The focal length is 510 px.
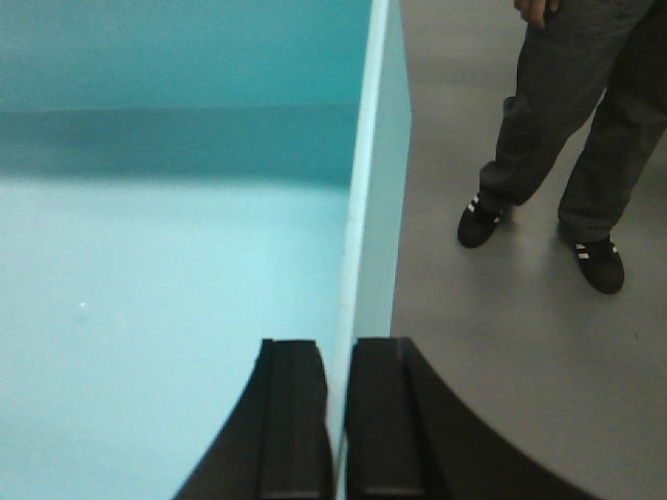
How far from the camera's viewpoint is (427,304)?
4.421ft

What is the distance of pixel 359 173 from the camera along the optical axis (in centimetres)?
13.0

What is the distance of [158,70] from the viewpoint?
0.247 m

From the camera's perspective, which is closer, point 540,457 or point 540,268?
point 540,457

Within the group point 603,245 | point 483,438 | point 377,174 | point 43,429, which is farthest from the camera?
point 603,245

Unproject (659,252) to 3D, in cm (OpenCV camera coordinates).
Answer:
(88.1, 5.1, 140.6)

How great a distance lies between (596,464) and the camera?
113.9 cm

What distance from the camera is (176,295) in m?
0.232

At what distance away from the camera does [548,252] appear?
144.2 cm

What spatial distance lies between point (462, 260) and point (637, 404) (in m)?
0.523

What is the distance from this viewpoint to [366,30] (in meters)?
0.226

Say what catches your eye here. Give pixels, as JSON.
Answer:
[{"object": "person", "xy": [562, 135]}]

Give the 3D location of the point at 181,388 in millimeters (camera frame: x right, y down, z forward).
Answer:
(-65, 66, 222)

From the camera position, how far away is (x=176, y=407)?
22.1 centimetres

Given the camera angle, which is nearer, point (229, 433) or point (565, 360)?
point (229, 433)

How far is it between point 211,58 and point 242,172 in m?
0.054

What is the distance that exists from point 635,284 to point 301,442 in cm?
151.2

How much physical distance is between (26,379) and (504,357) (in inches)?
47.39
